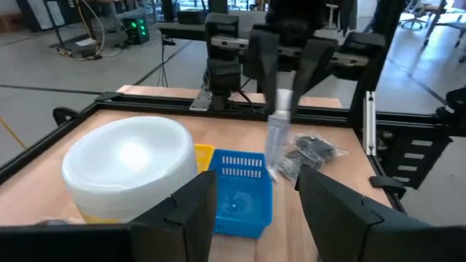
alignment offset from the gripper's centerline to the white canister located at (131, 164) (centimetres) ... 9 to the left, 3 down
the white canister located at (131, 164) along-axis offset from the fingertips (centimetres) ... 7
